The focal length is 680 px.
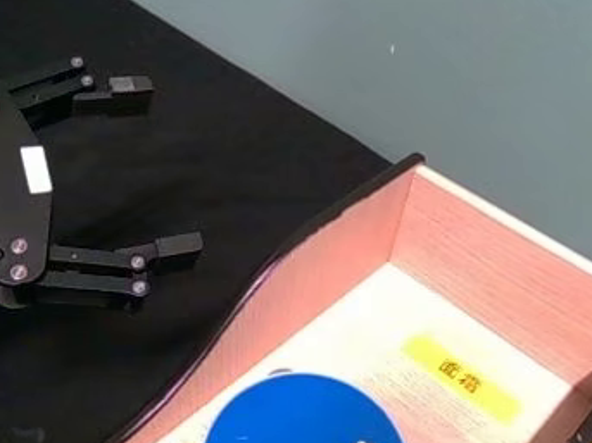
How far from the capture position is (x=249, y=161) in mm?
498

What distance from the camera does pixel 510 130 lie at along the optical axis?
1.453ft

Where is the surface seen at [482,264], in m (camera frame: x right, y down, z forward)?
(0.075, 0.018, 0.276)

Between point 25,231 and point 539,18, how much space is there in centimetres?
30.7

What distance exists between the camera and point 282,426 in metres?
0.158

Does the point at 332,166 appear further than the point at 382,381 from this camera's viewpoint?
Yes

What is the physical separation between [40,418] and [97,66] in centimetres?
34.0

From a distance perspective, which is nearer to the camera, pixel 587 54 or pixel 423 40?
pixel 587 54

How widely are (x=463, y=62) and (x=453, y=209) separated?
7.94 inches

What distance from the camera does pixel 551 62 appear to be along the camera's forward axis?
0.404 meters

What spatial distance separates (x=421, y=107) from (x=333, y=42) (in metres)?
0.087

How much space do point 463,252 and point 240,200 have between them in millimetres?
214

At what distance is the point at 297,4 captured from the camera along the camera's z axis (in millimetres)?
527

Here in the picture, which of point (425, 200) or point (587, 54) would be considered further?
point (587, 54)

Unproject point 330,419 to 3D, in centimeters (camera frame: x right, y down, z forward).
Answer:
(0.8, 4.7, 15.9)

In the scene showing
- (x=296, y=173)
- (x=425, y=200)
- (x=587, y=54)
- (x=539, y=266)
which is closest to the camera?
(x=539, y=266)

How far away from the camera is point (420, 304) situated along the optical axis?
0.970ft

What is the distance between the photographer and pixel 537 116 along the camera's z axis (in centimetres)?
42.5

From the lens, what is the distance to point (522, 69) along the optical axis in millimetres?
418

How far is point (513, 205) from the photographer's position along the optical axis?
465mm

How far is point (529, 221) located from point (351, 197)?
0.245 meters

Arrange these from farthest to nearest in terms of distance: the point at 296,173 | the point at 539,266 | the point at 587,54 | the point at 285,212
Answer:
the point at 296,173 → the point at 285,212 → the point at 587,54 → the point at 539,266

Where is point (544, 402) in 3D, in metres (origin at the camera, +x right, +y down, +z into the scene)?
(0.097, 0.071, 0.263)
